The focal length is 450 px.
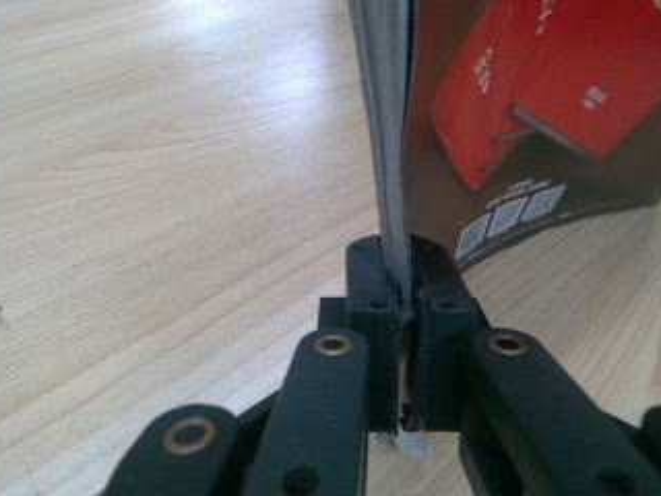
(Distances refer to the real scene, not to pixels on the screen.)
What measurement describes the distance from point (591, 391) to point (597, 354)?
1.7 cm

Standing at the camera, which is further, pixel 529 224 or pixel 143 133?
pixel 143 133

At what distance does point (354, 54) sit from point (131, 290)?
0.659 feet

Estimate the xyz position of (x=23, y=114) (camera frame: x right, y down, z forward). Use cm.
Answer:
(-15.9, -6.9, 23.6)

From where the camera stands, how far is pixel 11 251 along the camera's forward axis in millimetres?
187

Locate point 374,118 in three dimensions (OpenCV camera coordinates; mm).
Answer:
(8, -22, 77)

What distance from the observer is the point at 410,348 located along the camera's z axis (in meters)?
0.088

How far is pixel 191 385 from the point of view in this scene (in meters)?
0.159

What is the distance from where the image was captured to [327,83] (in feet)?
0.876

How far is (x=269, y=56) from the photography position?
0.920 ft

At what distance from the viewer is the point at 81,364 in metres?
0.161

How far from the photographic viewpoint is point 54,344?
16.4 centimetres

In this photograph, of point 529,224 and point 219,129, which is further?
point 219,129

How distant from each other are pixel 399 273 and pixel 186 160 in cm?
16.5

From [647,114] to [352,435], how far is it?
6.88 inches

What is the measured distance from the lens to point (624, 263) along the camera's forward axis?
0.198 metres
